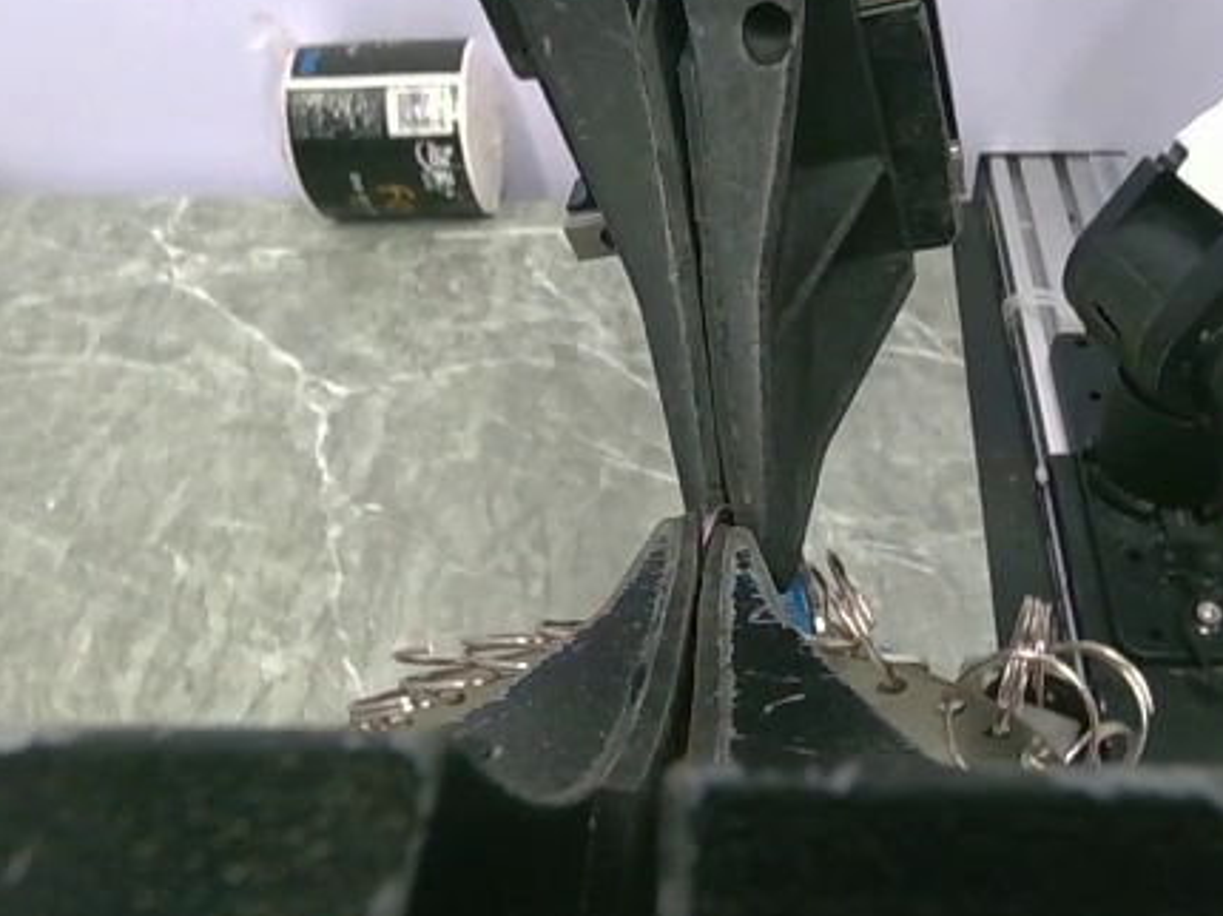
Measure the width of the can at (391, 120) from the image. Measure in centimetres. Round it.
Best guess: 12 cm.
